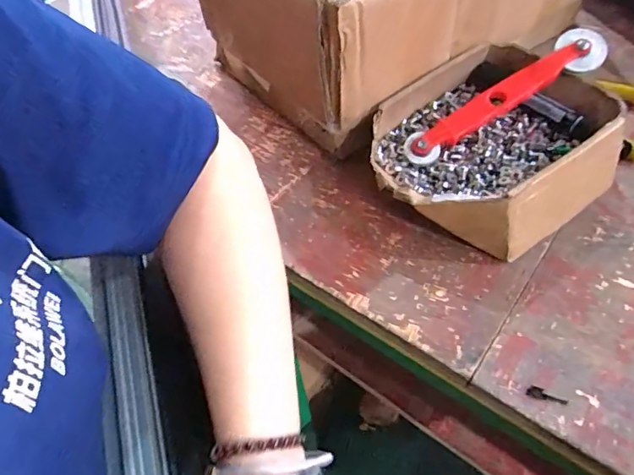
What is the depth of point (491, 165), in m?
0.406
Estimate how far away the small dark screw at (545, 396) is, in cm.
33.6
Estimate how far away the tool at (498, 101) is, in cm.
45.0
